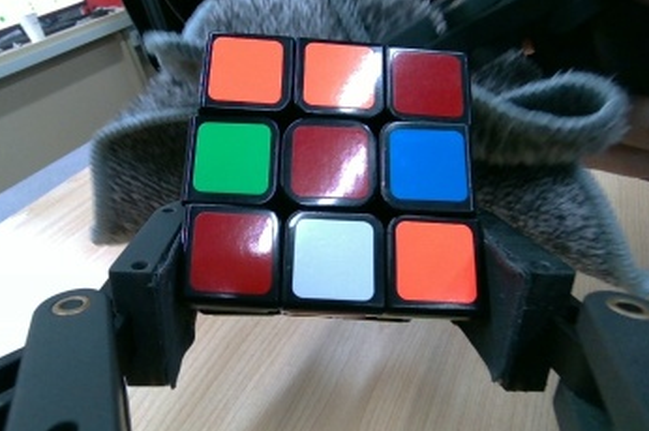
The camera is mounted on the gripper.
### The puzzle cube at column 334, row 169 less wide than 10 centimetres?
Yes

